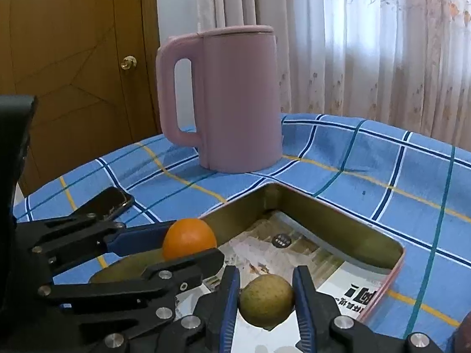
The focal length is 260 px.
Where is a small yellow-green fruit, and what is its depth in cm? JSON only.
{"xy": [266, 300], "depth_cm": 10.1}
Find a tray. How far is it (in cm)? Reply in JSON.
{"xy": [338, 214], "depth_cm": 21.1}
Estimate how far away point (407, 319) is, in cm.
16.3
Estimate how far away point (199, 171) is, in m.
0.381
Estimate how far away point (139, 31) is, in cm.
72.1
